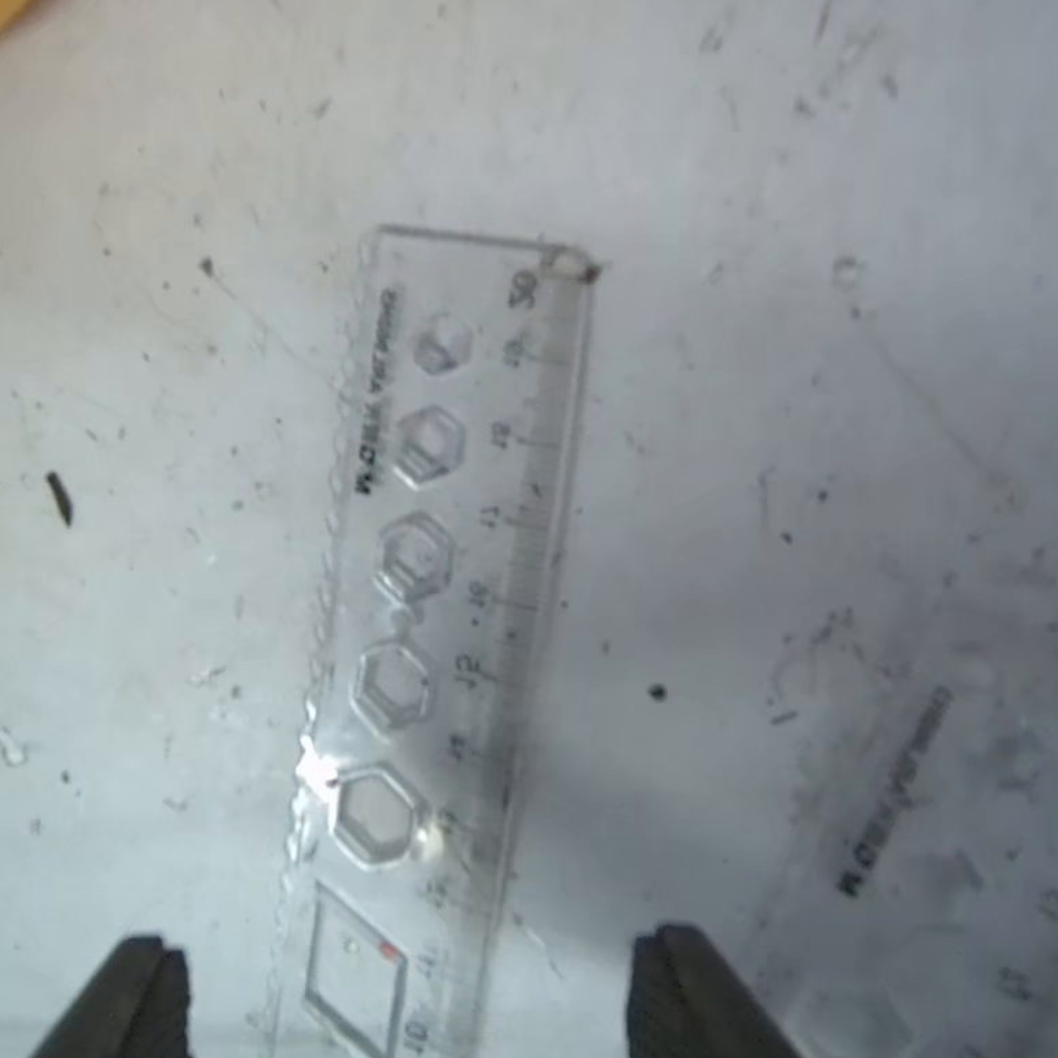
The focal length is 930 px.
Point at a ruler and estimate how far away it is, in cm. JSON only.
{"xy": [474, 309], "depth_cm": 12.5}
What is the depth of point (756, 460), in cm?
11.4
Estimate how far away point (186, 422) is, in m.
0.140
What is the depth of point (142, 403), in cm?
14.2
